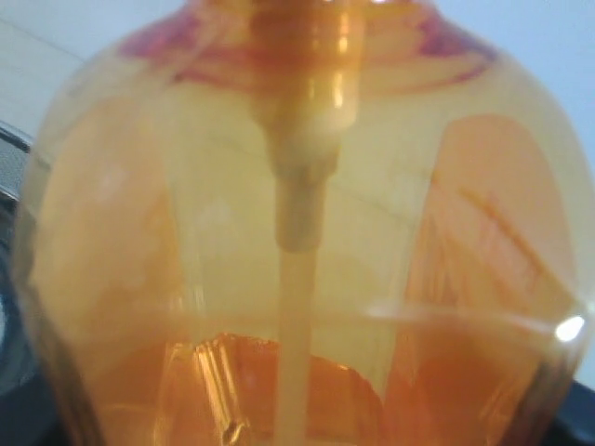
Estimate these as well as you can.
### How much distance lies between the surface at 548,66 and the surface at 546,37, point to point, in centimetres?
~2.2 cm

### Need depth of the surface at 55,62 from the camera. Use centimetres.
~38.2 cm

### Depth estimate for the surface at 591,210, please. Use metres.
~0.377 m

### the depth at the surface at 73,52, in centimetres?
~40.4 cm

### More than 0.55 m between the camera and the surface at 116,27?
no

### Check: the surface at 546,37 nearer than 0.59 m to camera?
yes

